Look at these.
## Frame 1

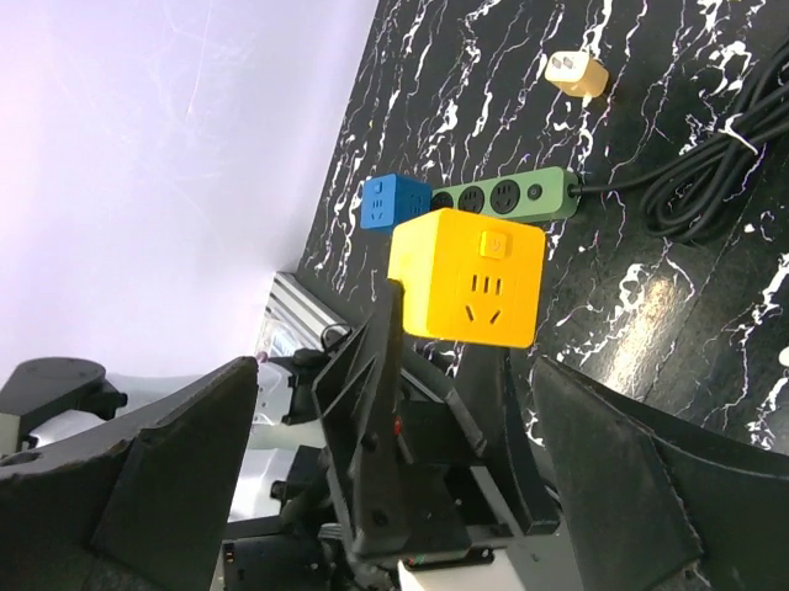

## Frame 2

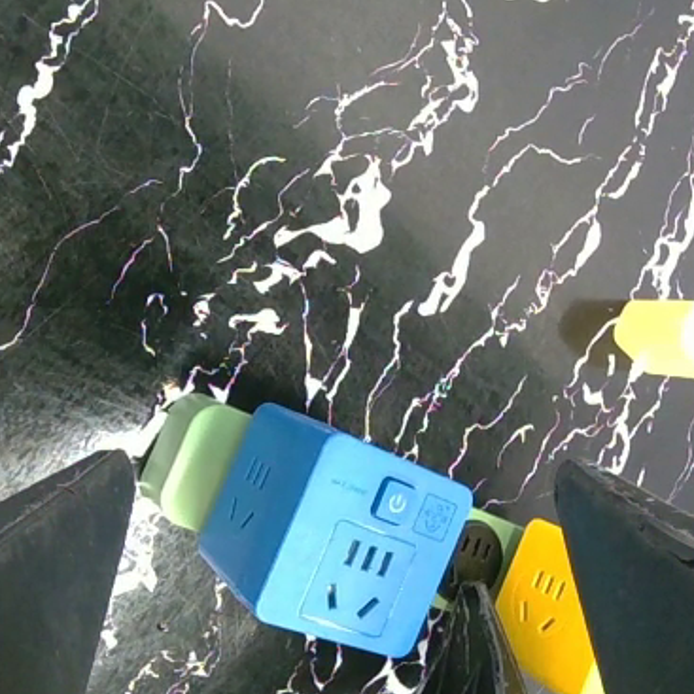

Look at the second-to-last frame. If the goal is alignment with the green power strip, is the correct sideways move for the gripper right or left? right
